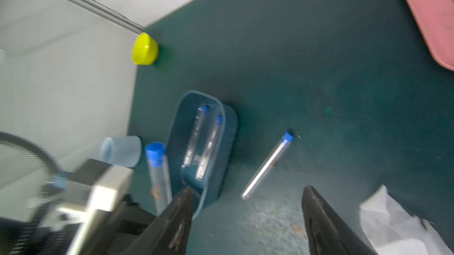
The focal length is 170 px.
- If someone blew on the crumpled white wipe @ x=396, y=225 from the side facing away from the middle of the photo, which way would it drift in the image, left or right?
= left
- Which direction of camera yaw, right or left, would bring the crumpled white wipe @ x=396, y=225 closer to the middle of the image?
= right
